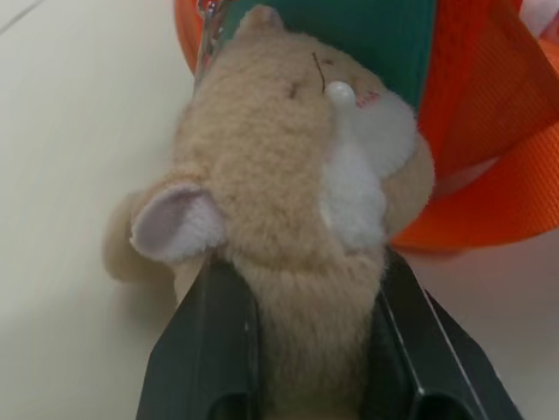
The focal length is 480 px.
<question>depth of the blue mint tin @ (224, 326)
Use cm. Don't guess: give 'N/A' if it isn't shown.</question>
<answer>N/A</answer>
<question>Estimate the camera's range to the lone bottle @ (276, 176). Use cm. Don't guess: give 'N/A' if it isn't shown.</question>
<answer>N/A</answer>
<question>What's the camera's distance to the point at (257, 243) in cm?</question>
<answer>7.0</answer>
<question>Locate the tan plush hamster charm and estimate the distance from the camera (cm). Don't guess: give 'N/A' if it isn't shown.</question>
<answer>(281, 213), 7.0 centimeters</answer>
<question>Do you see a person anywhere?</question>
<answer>No.</answer>
